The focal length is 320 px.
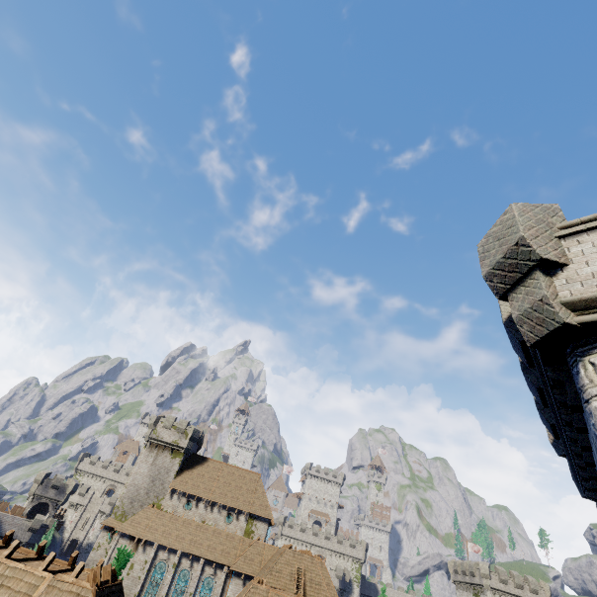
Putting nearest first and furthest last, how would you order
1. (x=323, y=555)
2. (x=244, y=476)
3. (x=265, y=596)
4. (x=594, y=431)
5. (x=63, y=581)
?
(x=594, y=431)
(x=63, y=581)
(x=265, y=596)
(x=244, y=476)
(x=323, y=555)

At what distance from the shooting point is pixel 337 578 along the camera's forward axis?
6762cm

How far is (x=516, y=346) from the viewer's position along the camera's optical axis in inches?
344

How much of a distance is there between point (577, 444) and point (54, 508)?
251ft

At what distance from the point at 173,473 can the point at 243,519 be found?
12.0 m

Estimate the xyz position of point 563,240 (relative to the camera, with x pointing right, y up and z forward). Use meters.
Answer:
(5.41, 1.18, 6.62)

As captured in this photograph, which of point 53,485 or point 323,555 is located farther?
point 323,555

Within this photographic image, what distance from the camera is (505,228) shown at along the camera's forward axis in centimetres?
725

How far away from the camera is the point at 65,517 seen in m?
66.1

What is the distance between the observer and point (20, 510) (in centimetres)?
5214

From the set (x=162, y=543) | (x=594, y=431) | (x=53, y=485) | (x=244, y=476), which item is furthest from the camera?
(x=53, y=485)

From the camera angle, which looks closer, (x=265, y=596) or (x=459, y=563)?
(x=265, y=596)

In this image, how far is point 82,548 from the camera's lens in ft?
206

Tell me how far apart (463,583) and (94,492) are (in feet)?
247

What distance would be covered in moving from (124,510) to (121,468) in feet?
129

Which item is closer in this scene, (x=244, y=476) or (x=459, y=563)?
(x=244, y=476)

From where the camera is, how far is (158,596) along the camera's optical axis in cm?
3609

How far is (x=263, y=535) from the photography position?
143 ft

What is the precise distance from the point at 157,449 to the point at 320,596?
3008 cm

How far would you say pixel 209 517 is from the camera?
43709 mm

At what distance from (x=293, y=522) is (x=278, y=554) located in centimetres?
4776

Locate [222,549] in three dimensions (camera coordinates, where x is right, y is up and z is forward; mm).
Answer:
(-9699, -31741, 39877)

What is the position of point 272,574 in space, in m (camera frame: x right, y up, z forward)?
(-2.59, -26.31, 30.10)
